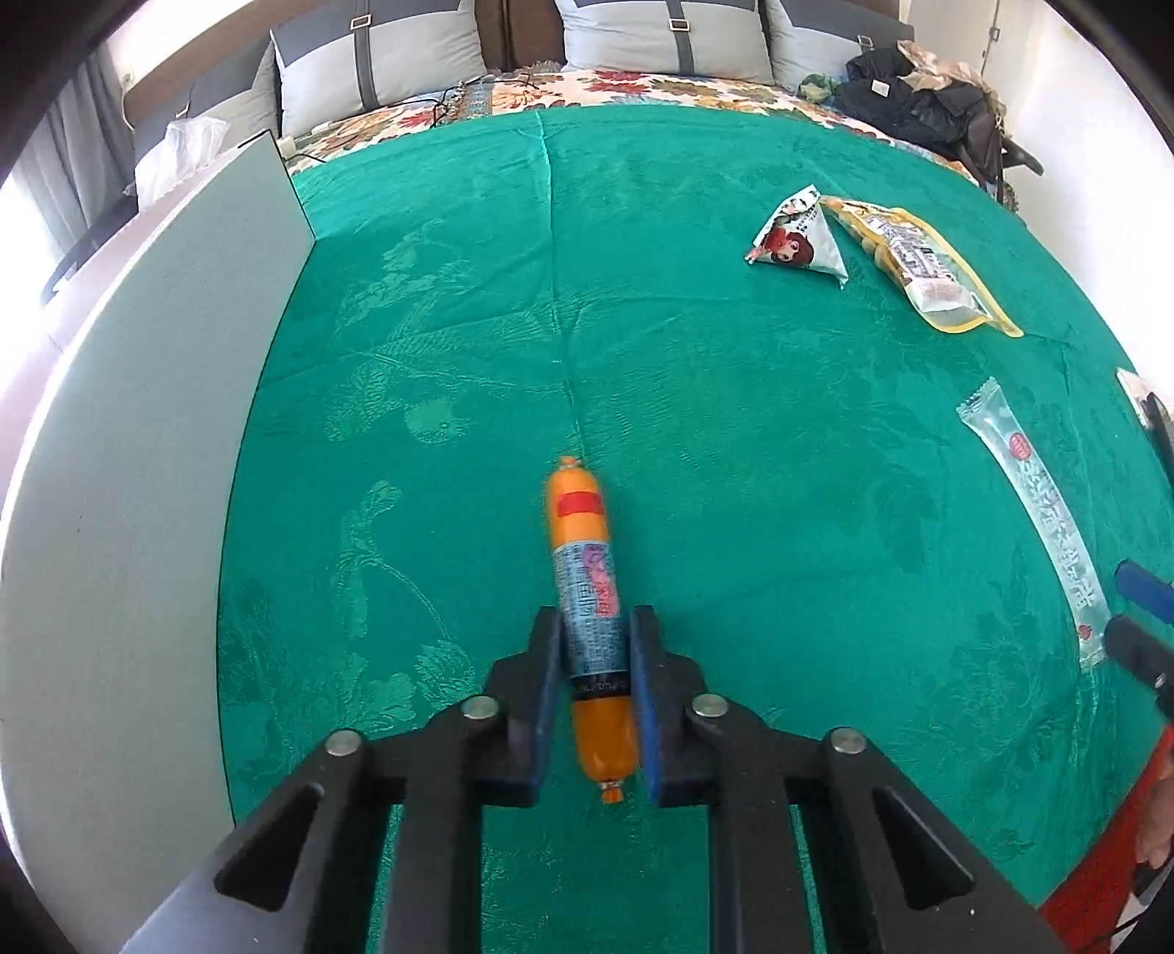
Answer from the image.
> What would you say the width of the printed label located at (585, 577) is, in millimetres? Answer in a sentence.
Measured across, the printed label located at (585, 577) comes to 15 mm.
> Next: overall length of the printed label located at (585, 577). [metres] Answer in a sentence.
The physical length of the printed label located at (585, 577) comes to roughly 0.036 m.
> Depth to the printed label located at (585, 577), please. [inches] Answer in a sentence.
In this image, the depth of the printed label located at (585, 577) is roughly 4.8 in.
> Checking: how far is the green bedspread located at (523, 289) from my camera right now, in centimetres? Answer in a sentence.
From where the picture was taken, the green bedspread located at (523, 289) is about 19.1 cm away.
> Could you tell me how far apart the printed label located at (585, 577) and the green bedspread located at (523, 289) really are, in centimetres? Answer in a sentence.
The printed label located at (585, 577) and the green bedspread located at (523, 289) are 14.2 cm apart.
